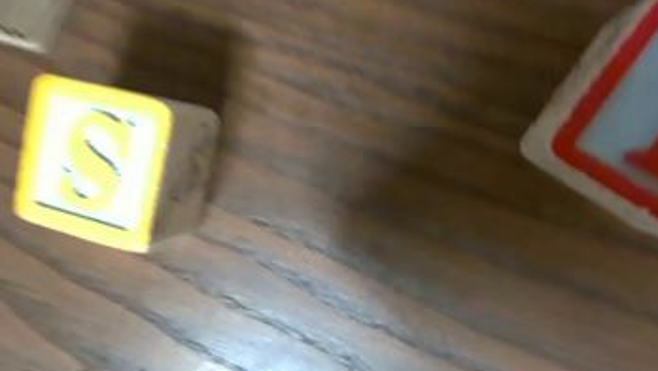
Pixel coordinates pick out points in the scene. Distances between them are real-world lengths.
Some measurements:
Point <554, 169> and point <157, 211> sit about 7 cm from each other.
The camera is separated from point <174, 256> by 15 cm.
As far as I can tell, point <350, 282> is 14 cm from the camera.
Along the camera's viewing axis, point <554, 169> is 11 cm out.
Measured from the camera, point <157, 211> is 12 cm away.
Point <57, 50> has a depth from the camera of 15 cm.
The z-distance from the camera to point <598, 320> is 13 cm.
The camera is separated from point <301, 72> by 14 cm.
